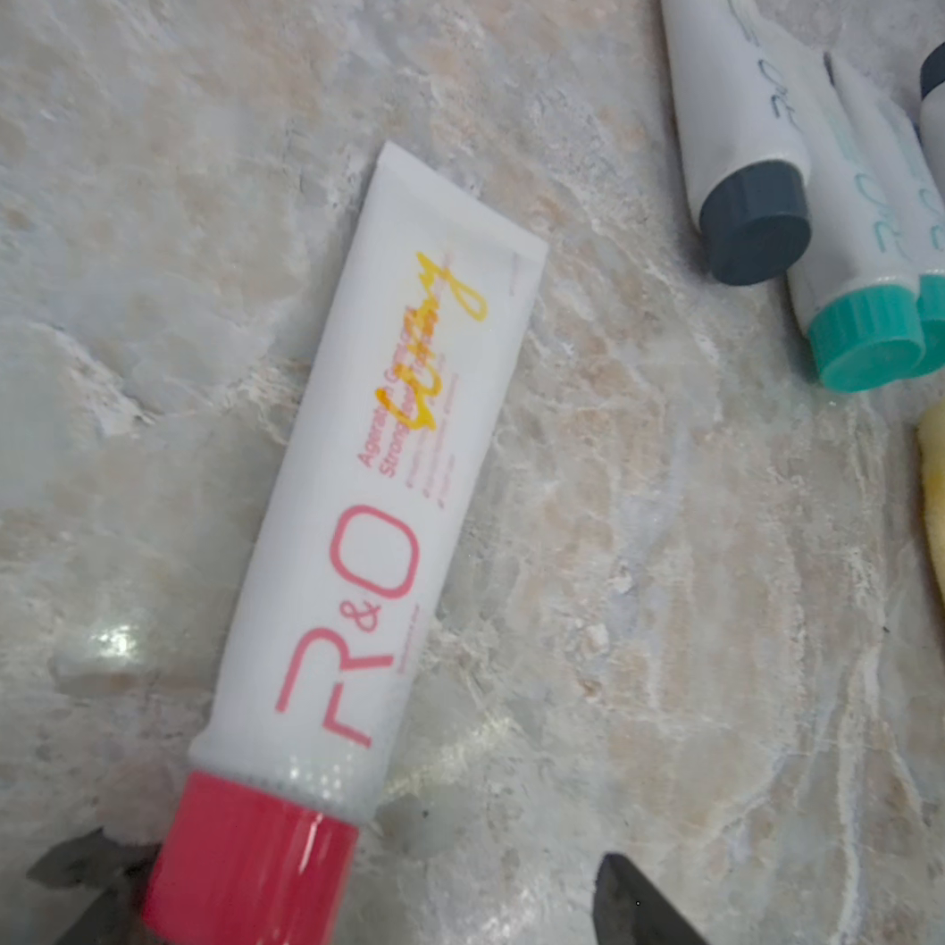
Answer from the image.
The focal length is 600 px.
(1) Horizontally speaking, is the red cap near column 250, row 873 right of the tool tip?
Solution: no
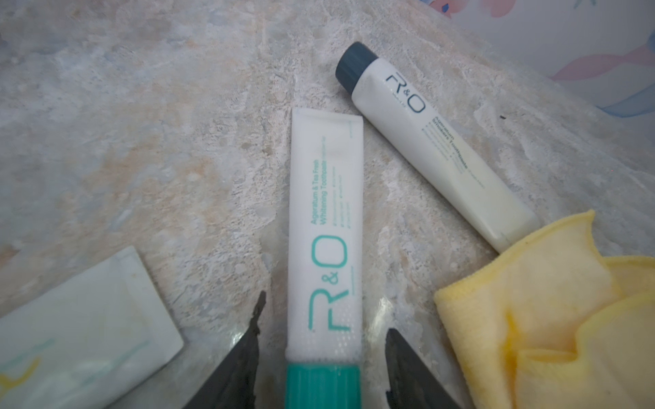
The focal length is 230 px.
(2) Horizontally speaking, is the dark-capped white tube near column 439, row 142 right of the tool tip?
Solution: yes
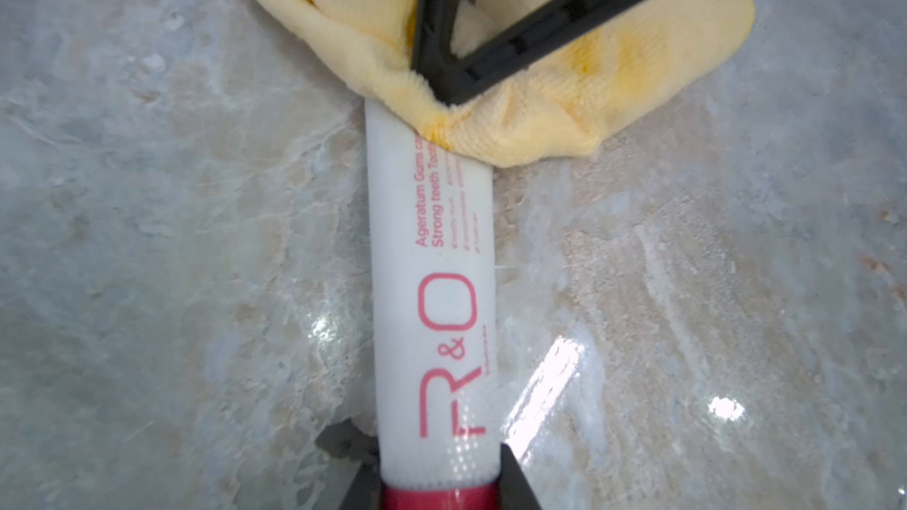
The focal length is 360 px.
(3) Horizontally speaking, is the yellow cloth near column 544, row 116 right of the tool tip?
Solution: yes
